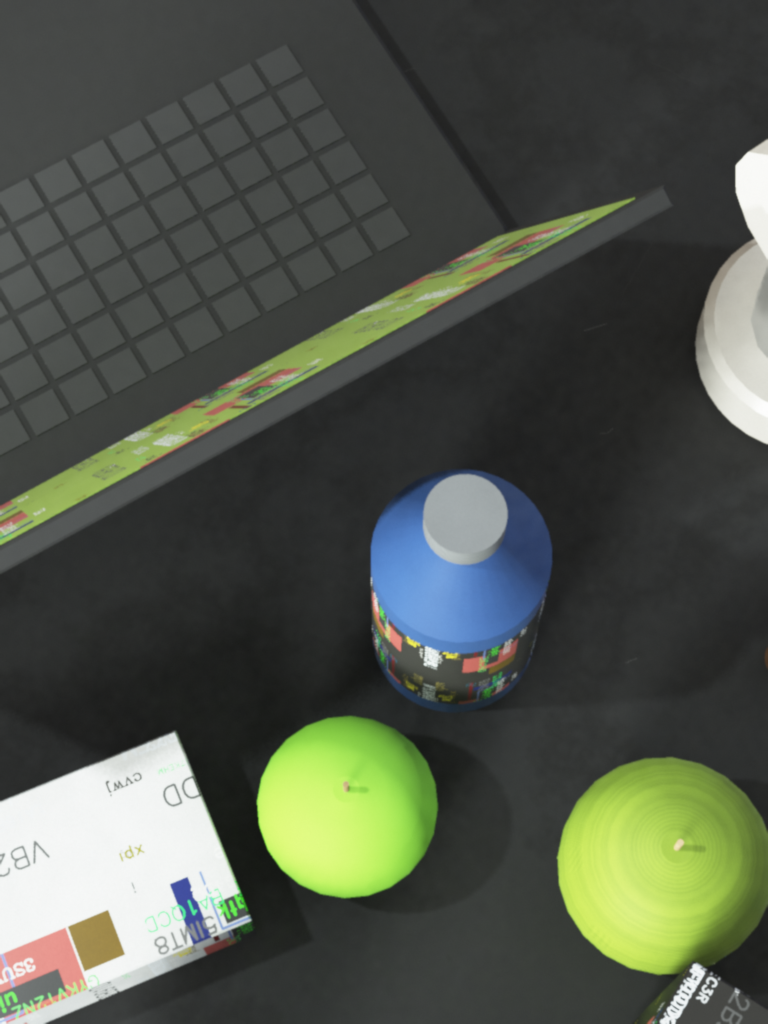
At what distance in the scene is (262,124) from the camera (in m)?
1.027

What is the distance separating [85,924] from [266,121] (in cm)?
37.0

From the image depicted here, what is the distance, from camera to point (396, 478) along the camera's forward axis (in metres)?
0.987

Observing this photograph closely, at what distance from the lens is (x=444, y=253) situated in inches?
39.69

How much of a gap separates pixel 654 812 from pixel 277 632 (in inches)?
7.47

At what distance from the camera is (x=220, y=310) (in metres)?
0.999

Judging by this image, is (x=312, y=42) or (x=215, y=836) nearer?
(x=215, y=836)

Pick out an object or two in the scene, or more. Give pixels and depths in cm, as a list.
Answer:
- bottle (458, 588): 83.3 cm

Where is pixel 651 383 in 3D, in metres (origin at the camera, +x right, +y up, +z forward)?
(0.118, 0.056, 1.001)

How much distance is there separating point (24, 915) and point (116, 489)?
209 millimetres

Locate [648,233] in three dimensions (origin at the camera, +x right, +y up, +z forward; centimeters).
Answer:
(11.9, 12.5, 102.4)

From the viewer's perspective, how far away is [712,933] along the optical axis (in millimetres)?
862

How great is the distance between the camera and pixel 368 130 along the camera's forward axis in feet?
3.371

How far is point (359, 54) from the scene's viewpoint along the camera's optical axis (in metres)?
1.040

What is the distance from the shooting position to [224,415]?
31.95 inches

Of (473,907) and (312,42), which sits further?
(312,42)

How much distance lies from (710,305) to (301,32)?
0.231m

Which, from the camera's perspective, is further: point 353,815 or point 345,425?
point 345,425
